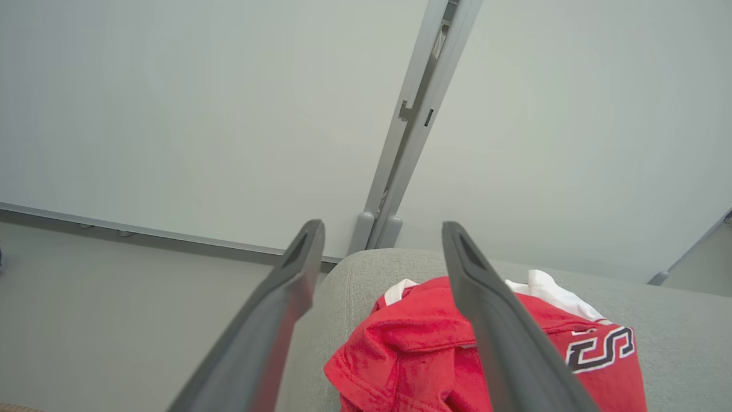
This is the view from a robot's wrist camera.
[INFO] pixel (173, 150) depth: 62.9 centimetres.
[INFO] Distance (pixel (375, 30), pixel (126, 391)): 79.2 centimetres.
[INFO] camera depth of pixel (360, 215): 73.0 centimetres.
